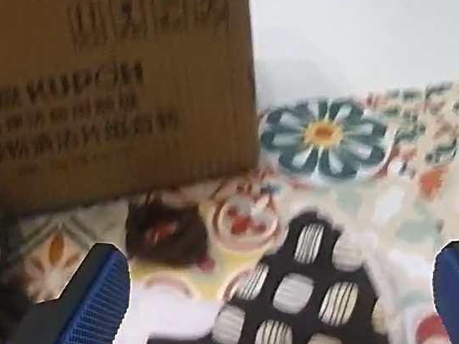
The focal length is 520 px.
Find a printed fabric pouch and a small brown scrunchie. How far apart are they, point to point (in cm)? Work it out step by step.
Printed fabric pouch: pixel (312, 308), depth: about 21.0 cm
Small brown scrunchie: pixel (171, 235), depth: about 27.0 cm
Offset in the image plane: about 7.4 cm
Depth offset = 27.0 - 21.0 = 6.0 cm
Total distance = sqrt(offset in the image plane^2 + depth offset^2) = sqrt(7.4^2 + 6.0^2) = 9.5 cm
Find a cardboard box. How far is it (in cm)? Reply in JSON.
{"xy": [73, 57], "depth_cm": 25.1}
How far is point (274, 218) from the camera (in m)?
0.304
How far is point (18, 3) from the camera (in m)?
0.226
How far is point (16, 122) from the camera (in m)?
0.260
